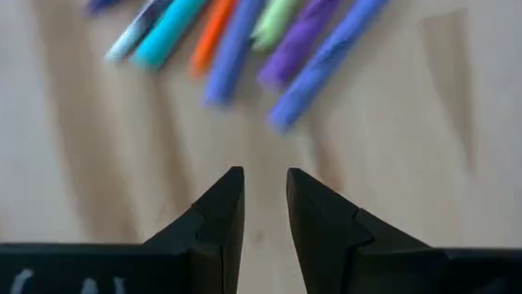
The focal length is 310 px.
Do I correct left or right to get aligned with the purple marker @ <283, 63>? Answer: Going by the photo, right.
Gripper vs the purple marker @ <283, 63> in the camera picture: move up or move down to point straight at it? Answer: Shift up.
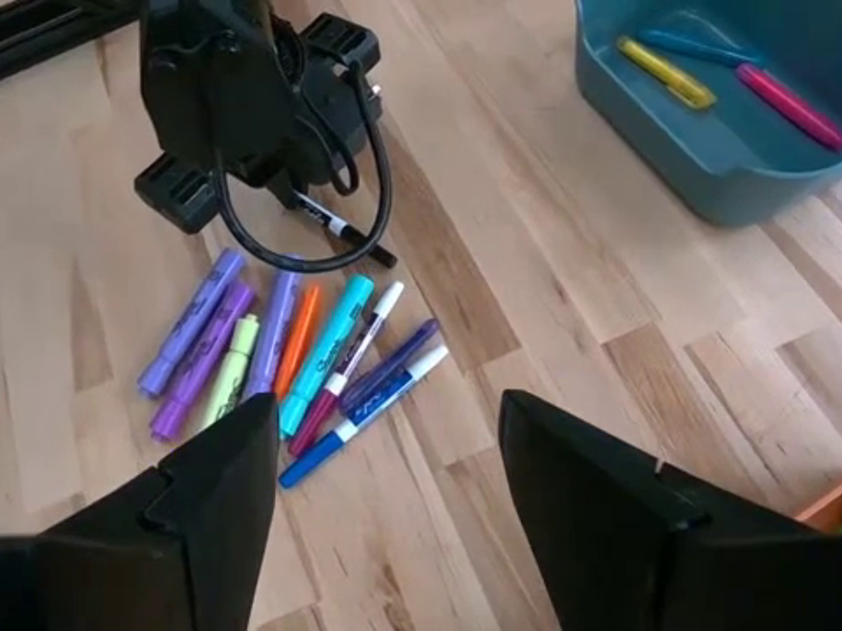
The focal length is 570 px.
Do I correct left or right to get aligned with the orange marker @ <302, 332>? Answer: Going by the photo, left.
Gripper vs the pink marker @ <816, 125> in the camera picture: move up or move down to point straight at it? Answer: Shift up.
